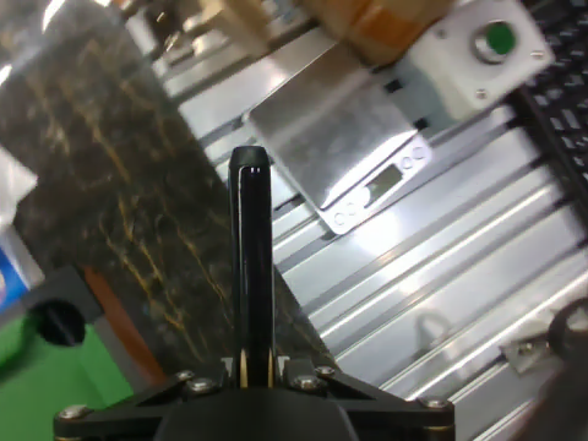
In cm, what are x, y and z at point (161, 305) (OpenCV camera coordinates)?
(-10.3, 6.6, 42.3)

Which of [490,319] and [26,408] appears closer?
[26,408]

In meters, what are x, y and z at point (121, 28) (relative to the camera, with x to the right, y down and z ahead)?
(-0.136, -0.151, 0.430)

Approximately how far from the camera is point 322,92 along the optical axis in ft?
1.443

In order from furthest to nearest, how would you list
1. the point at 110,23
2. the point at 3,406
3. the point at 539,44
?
the point at 110,23 > the point at 539,44 > the point at 3,406

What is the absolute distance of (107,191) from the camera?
422 mm

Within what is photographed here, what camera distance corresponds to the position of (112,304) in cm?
39.6

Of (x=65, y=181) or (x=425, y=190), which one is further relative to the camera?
(x=425, y=190)

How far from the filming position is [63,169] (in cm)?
41.8

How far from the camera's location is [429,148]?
454mm

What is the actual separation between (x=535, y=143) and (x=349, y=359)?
239 millimetres

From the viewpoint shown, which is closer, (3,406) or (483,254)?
(3,406)

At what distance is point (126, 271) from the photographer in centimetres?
42.1

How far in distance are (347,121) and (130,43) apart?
0.182m

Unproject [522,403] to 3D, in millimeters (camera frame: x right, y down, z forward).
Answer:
(185, 149, 464)

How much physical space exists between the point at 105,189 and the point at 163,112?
0.075 metres

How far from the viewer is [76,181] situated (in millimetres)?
419

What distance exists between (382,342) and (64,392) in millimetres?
240

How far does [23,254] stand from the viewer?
0.388 m

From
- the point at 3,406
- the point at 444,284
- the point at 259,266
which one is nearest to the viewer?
the point at 259,266

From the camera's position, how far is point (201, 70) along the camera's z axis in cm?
43.9

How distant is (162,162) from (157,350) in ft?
0.479

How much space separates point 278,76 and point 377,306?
20.3 cm
